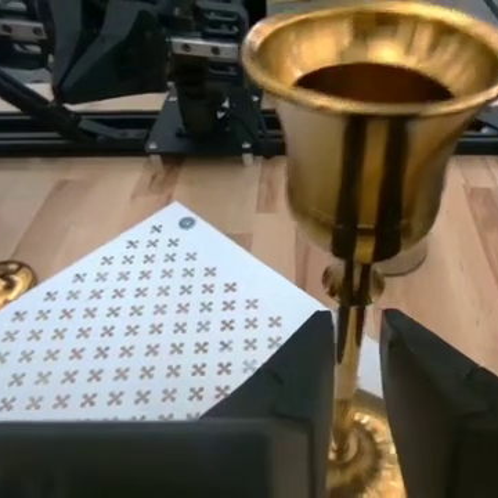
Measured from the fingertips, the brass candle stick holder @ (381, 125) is 61 millimeters away.
